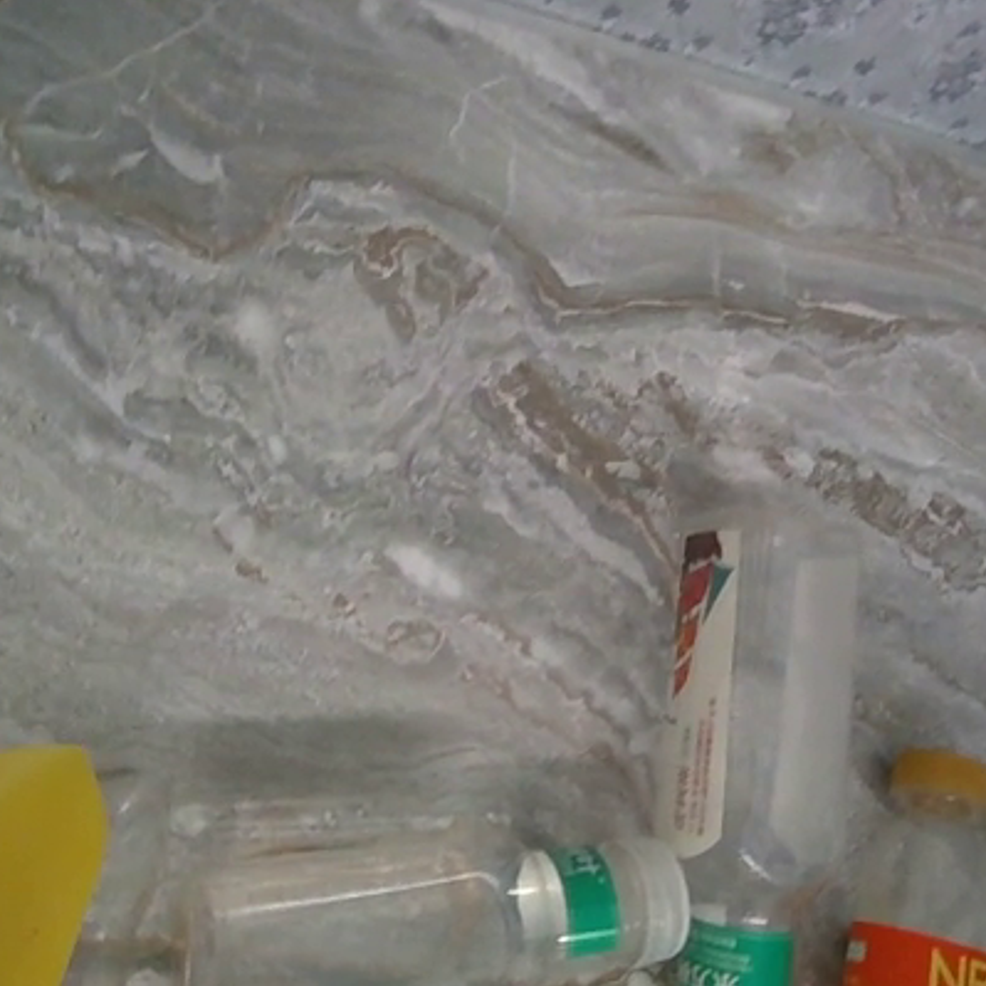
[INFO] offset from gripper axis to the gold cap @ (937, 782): 15.4cm right, then 23.8cm down
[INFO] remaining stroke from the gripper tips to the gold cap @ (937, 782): 24.1cm
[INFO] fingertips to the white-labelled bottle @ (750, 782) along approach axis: 19.0cm
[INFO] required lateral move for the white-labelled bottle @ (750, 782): Right
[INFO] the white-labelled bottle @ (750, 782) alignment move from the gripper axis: 6.1cm right, then 18.7cm down
